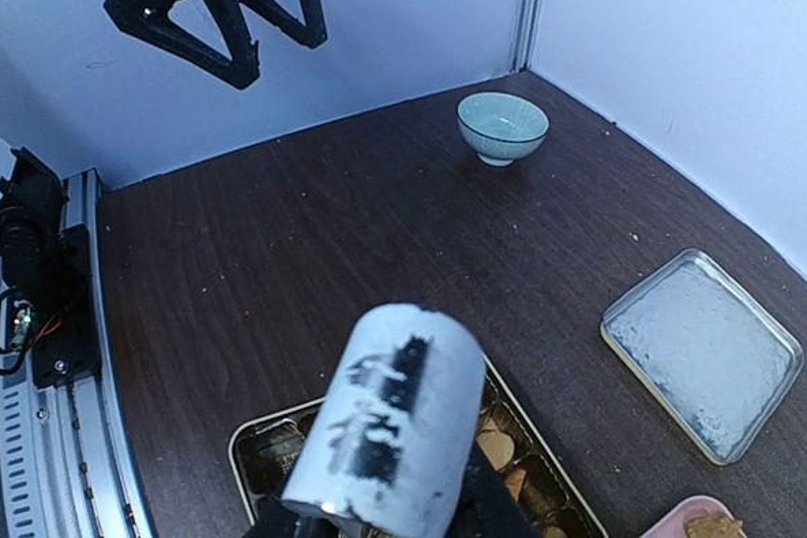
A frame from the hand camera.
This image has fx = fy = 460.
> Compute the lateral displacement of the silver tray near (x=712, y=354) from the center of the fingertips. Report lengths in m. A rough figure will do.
Right 0.31 m.
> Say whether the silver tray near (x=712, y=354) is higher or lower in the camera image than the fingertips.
Higher.
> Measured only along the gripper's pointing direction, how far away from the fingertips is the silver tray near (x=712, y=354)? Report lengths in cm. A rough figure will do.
Approximately 20 cm.
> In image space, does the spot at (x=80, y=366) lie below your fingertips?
No.
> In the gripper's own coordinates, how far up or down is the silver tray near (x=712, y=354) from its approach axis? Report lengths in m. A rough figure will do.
Down 0.18 m.
